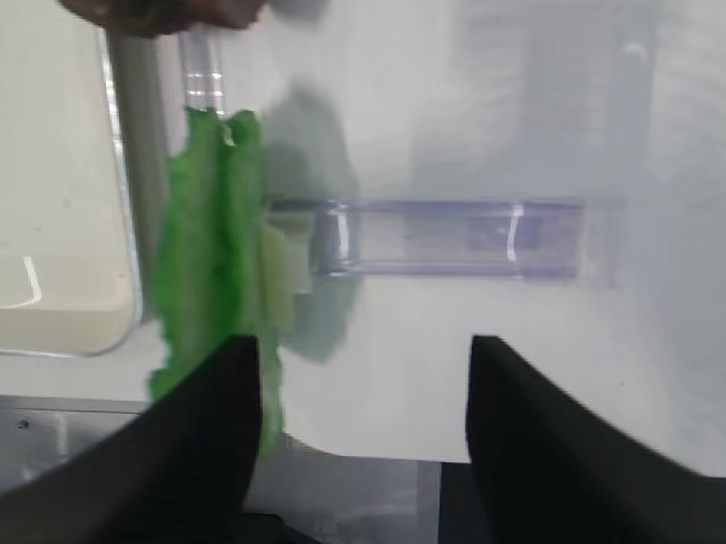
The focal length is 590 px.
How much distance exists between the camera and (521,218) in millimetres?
248

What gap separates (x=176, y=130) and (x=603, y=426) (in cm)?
21.0

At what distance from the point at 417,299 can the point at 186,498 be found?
7.56 inches

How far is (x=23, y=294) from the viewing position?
0.889 feet

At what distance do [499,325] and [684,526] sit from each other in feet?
0.689

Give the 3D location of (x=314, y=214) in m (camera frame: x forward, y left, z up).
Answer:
(0.252, 0.021, 0.025)

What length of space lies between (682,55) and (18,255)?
11.34 inches

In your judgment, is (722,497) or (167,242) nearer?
(722,497)

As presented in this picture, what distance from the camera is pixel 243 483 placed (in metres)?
0.111

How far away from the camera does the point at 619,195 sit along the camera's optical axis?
0.242m

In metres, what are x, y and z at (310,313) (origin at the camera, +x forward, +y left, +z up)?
(0.267, 0.024, -0.019)

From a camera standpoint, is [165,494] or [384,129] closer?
[165,494]

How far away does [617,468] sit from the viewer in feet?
0.236

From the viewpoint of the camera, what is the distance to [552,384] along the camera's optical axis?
0.096 meters

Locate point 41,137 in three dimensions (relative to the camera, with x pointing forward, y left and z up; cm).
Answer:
(24.7, 13.5, 5.6)

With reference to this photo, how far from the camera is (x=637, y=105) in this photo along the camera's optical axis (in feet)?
0.753

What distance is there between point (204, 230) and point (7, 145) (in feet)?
0.489

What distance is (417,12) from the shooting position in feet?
0.732

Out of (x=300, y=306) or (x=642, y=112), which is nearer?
(x=642, y=112)

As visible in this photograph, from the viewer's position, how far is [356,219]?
25.2cm

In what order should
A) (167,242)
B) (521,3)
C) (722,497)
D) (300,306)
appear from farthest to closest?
1. (300,306)
2. (521,3)
3. (167,242)
4. (722,497)

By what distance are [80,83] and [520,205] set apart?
18.8 cm

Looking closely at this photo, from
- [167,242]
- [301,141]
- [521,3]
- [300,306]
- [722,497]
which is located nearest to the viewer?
[722,497]
